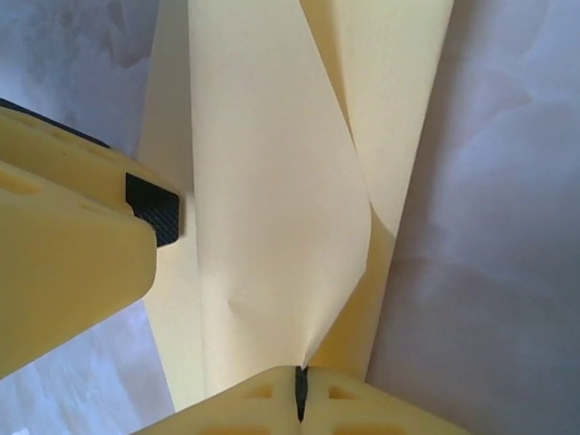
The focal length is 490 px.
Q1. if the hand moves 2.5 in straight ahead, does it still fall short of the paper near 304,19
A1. no

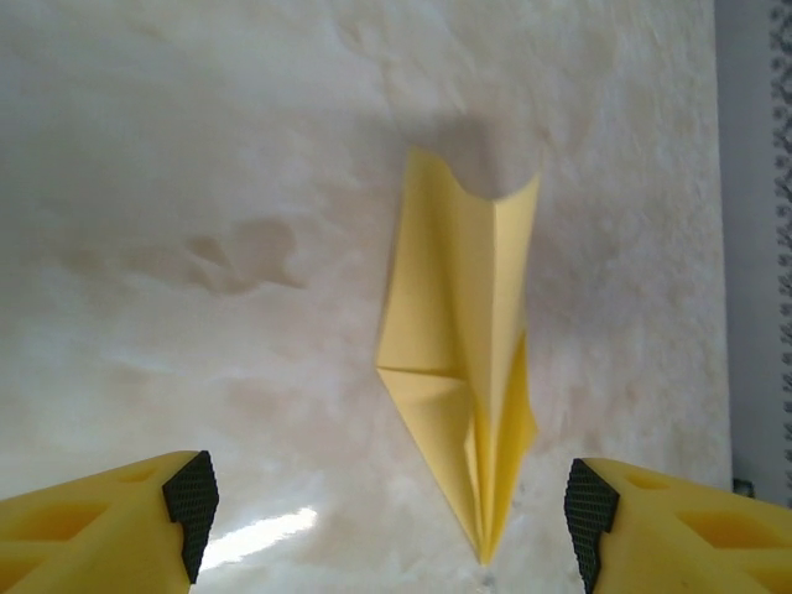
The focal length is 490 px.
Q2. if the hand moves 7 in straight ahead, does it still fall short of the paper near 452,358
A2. no

